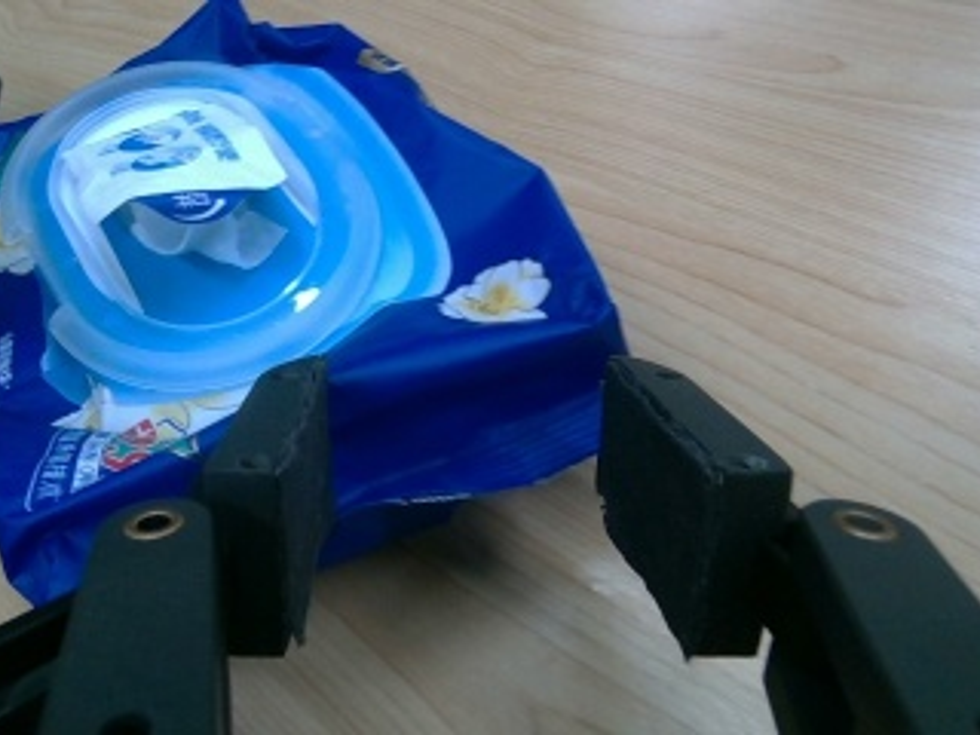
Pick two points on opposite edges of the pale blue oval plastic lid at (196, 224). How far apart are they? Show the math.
Physical span: about 8.4 cm
Opposite edges: (38, 271), (403, 164)
Span in pixels = sqrt((403 - 38)^2 + (271 - 164)^2) = 380 px
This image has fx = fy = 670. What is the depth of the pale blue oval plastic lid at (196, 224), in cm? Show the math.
Depth = focal length * physical span / span in pixels = 670 * 8.4 / 380 = 14.8 cm
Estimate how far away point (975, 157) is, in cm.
18.6
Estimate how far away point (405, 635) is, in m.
0.132
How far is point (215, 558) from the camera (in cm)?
6.3
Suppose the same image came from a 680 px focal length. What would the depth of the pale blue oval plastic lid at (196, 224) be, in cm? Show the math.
Depth = focal length * physical span / span in pixels = 680 * 8.4 / 380 = 15.0 cm
